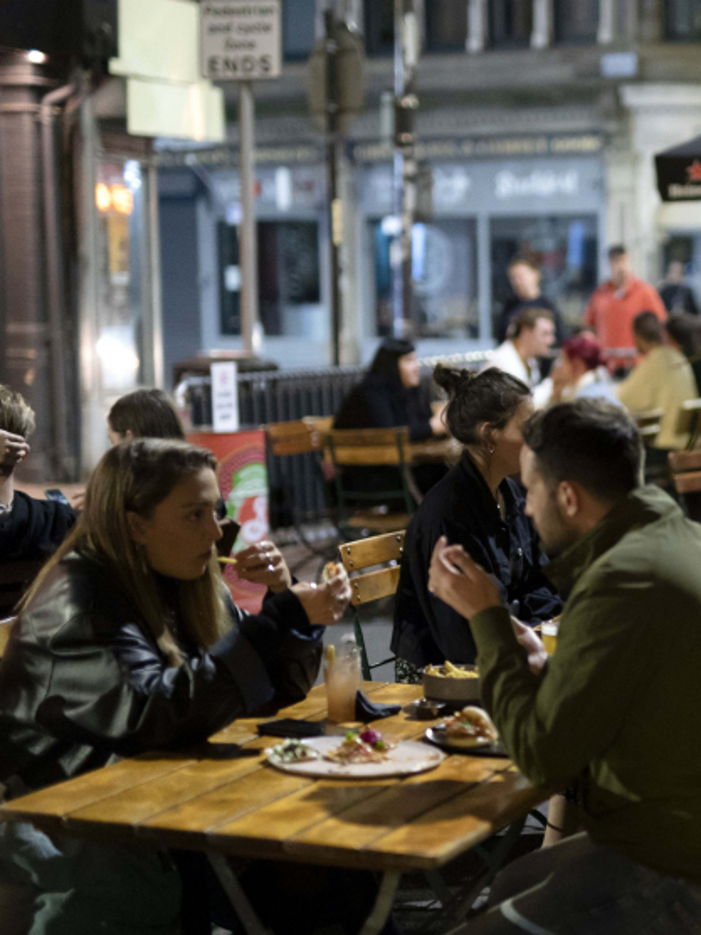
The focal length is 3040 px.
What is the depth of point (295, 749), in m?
6.324
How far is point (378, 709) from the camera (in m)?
7.102
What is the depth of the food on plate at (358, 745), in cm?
638.7
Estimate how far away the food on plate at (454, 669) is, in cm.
731.2
